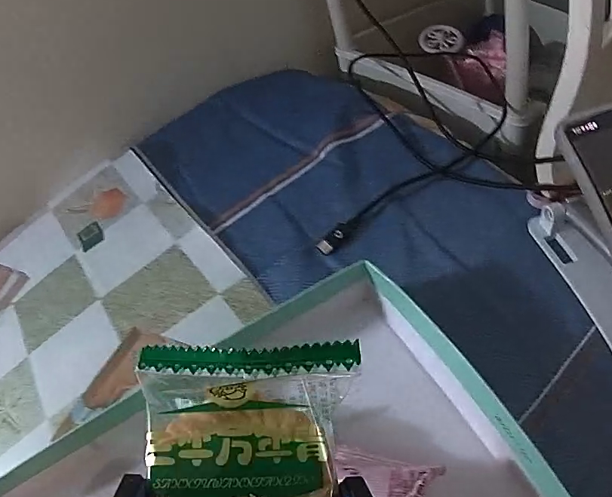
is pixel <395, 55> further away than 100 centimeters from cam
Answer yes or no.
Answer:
no
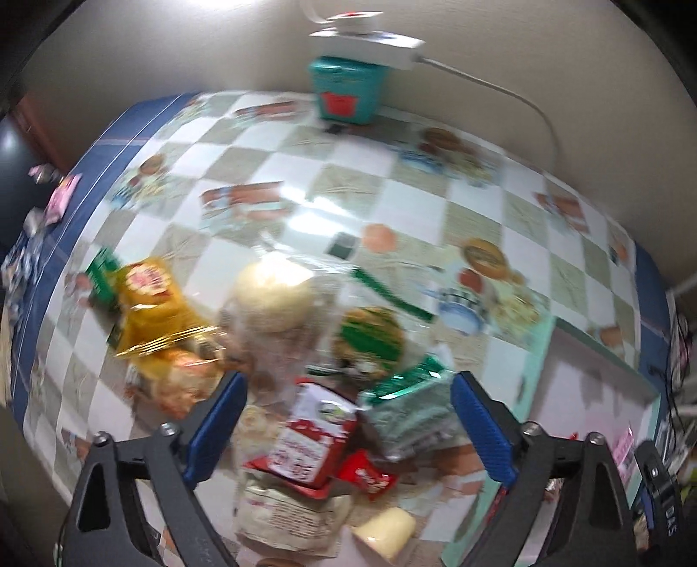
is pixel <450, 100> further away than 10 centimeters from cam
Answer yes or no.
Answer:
yes
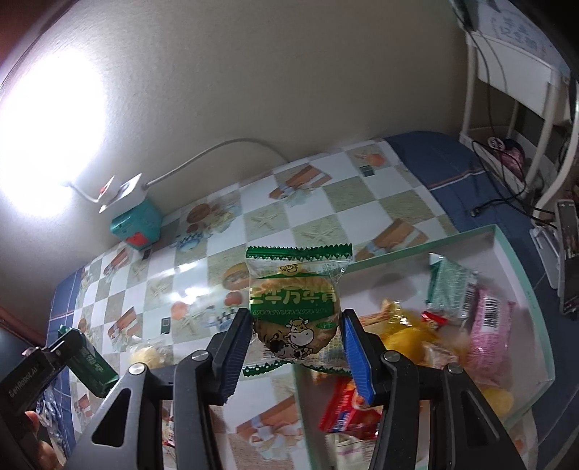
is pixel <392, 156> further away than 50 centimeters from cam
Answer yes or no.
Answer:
no
